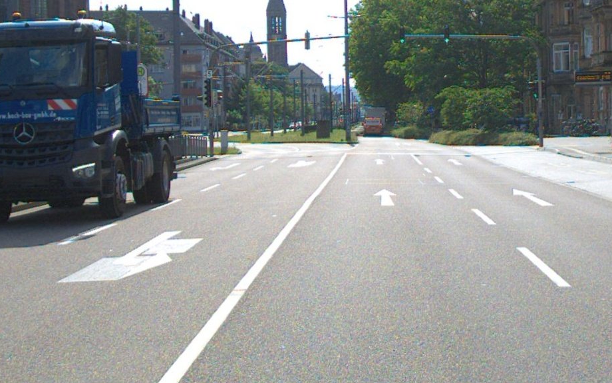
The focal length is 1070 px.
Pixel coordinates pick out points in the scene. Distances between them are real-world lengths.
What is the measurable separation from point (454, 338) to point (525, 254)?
186 inches

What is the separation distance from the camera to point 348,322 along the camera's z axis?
27.4ft

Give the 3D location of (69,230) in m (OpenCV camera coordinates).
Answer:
(-3.69, 0.57, 17.34)

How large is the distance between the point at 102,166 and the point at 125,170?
0.58 m

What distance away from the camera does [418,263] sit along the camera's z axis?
38.0 feet

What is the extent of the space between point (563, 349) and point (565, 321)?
1099 mm

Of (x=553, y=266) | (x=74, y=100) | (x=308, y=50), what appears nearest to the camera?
(x=553, y=266)

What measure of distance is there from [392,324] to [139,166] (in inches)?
530

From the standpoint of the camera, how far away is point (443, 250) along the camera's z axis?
12806 mm

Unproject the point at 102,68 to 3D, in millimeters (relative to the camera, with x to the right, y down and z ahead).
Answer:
(-3827, -2212, 20535)

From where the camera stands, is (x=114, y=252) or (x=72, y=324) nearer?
(x=72, y=324)

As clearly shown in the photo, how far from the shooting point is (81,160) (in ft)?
63.8

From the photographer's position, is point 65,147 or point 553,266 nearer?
point 553,266

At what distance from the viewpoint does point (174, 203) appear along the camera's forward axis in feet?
74.9

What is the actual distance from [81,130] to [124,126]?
0.99 m

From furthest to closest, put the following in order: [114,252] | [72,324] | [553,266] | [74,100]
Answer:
1. [74,100]
2. [114,252]
3. [553,266]
4. [72,324]

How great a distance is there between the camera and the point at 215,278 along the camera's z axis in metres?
11.0

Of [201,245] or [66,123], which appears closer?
[201,245]

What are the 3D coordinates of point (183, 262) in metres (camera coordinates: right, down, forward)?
(-1.37, 0.76, 12.39)

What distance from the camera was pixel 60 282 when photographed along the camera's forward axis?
36.9 feet

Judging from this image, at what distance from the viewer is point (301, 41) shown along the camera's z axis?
55098 mm

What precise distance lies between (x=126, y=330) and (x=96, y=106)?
11715 millimetres

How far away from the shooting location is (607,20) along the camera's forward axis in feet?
233
